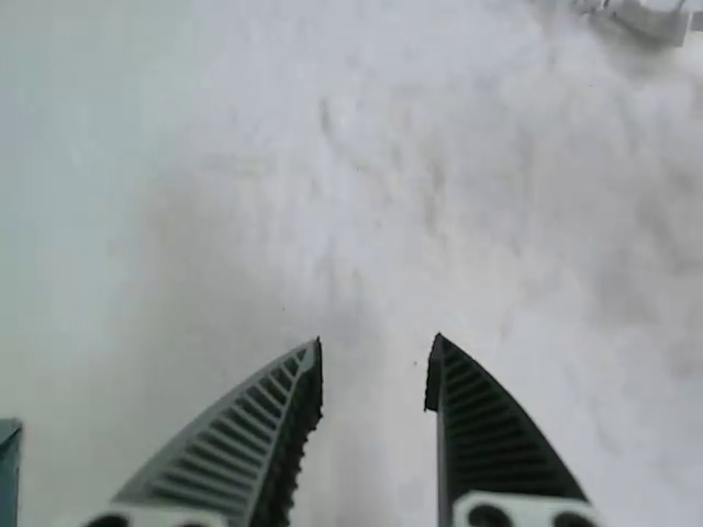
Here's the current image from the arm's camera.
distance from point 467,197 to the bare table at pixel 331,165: 1.9 inches
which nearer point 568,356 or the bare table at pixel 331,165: point 568,356
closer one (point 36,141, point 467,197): point 467,197
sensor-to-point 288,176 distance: 7.0 inches
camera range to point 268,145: 7.1 inches
